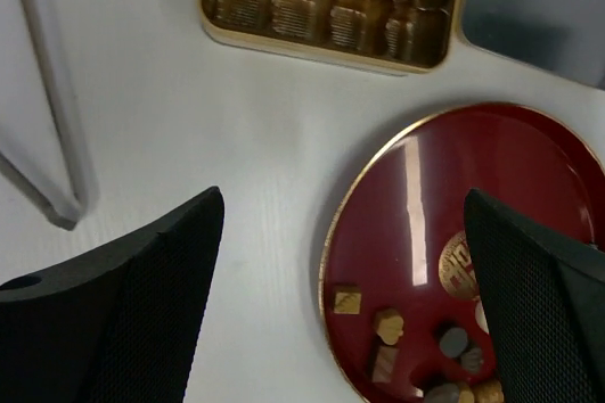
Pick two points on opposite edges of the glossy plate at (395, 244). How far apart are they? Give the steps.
Actual span ≈ 28.9 cm
Opposite edges: (336, 361), (571, 132)
Span in pixels = √((571 - 336)² + (361 - 132)²) = 328 px
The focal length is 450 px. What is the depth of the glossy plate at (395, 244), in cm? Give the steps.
Distance from the camera = focal length × actual span / span in pixels = 450 × 28.9 / 328 = 39.6 cm
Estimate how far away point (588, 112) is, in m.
0.443
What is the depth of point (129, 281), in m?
0.084
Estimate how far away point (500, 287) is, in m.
0.116
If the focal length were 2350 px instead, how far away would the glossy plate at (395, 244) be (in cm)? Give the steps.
Distance from the camera = focal length × actual span / span in pixels = 2350 × 28.9 / 328 = 207.1 cm
